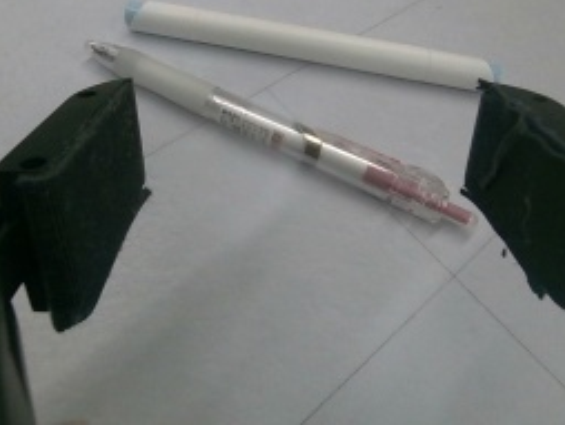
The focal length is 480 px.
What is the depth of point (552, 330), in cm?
14.3
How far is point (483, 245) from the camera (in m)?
0.16
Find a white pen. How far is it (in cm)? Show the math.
Location: (308, 43)
Edge pixels: (125, 12), (495, 77)
Size in the image = sqrt((495 - 125)^2 + (77 - 12)^2) = 376 px
Real size ≈ 14.5 cm
Depth = focal length * real size / size in the image = 480 * 14.5 / 376 = 18.5 cm
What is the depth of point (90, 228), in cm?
8.3
